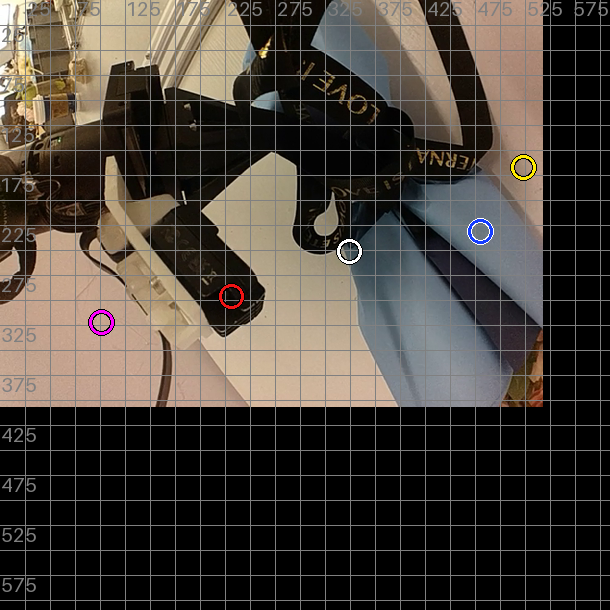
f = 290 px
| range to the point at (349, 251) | 7.6 inches |
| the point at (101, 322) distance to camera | 21.8 inches |
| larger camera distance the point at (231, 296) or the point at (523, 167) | The point at (523, 167) |
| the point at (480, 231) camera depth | 6.0 inches |
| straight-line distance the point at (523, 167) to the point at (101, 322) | 30.6 inches |
